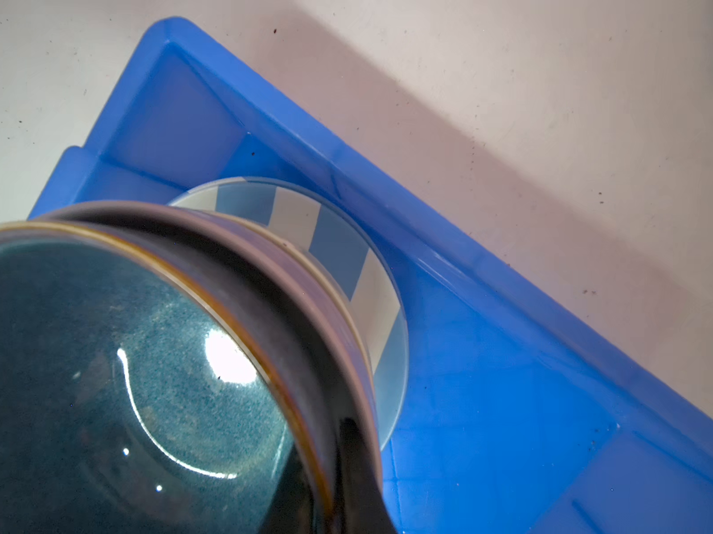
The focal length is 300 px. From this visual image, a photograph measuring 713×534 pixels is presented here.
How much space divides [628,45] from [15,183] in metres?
0.488

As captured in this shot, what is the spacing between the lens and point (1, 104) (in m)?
0.233

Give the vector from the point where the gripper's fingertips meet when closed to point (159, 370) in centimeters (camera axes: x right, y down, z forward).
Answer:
(-7.8, -0.7, 3.2)

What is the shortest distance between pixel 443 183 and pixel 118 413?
0.750 feet

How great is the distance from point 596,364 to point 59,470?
218mm

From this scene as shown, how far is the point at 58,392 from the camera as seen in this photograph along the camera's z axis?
106 millimetres

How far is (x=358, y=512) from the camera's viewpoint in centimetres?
6.1

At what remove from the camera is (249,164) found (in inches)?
8.77

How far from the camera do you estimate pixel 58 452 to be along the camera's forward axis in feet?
0.351

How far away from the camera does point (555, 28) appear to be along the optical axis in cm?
21.9

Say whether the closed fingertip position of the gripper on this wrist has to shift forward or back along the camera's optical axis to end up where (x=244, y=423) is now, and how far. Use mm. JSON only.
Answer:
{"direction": "forward", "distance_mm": 39}

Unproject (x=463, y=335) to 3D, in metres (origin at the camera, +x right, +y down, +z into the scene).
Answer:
(0.076, 0.046, 0.225)

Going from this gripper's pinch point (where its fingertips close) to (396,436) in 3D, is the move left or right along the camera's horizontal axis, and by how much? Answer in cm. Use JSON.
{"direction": "right", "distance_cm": 3.9}

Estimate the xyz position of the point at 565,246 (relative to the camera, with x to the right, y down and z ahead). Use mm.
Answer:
(145, -14, 225)

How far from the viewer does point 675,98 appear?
0.219 m

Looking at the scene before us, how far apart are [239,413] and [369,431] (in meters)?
0.074

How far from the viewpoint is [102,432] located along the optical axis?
0.118 meters

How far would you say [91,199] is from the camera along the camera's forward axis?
144 millimetres

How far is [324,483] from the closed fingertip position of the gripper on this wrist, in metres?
0.029

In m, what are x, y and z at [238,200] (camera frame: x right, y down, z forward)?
(-0.074, -0.038, 0.178)

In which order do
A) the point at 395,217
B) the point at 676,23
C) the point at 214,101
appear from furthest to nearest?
the point at 676,23 → the point at 214,101 → the point at 395,217

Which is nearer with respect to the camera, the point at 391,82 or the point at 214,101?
the point at 214,101

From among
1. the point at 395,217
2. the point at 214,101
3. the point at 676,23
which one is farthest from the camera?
the point at 676,23

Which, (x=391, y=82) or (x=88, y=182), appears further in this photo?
(x=391, y=82)

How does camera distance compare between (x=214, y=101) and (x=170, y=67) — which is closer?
(x=170, y=67)

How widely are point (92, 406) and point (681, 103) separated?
373 mm

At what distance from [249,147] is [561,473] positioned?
31.7 cm
